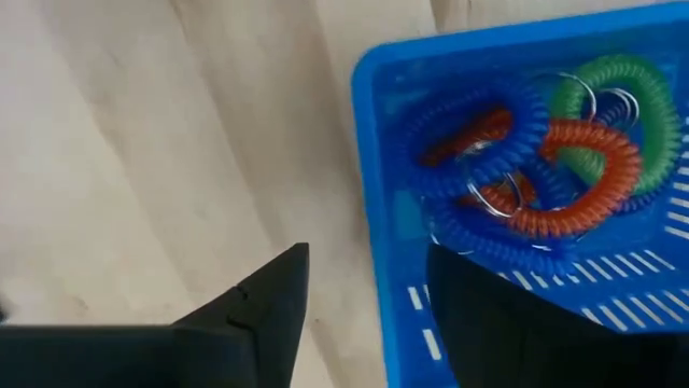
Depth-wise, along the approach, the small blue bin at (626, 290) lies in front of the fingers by 3.5 cm.
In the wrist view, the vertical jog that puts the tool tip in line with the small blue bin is 3.8 cm down.
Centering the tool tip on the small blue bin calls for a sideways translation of 11.7 cm to the right.
